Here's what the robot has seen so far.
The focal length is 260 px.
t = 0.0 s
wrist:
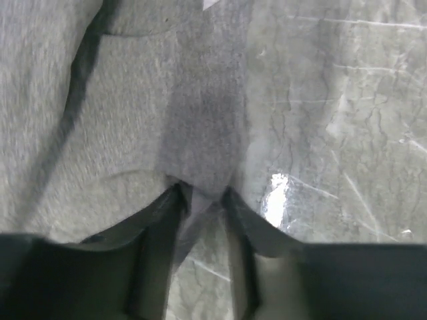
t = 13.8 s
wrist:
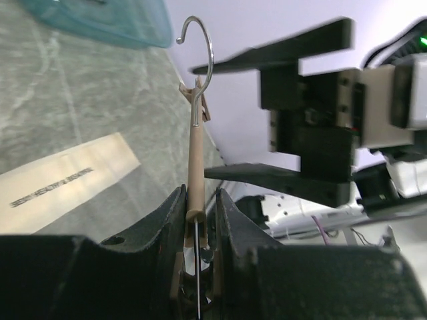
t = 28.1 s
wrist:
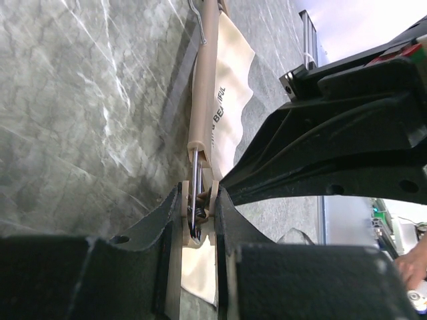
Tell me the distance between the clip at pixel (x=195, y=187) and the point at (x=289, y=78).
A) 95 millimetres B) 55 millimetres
A) 95 millimetres
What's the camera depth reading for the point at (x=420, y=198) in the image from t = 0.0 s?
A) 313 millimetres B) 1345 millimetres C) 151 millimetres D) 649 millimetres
C) 151 millimetres
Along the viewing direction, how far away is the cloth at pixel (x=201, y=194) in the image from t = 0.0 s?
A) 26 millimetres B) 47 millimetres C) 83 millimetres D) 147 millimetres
D) 147 millimetres
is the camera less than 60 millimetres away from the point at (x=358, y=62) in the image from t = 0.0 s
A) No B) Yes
A) No
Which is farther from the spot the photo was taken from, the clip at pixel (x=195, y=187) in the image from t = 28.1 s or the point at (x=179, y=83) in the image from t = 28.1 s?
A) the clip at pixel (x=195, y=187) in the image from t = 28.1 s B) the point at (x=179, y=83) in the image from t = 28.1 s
B) the point at (x=179, y=83) in the image from t = 28.1 s
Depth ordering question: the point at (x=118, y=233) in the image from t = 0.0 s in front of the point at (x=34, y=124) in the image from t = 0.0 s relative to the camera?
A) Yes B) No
A) Yes
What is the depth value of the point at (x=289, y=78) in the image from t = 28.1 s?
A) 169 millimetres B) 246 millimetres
A) 169 millimetres
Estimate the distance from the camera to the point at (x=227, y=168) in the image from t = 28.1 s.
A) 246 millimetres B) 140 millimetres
A) 246 millimetres
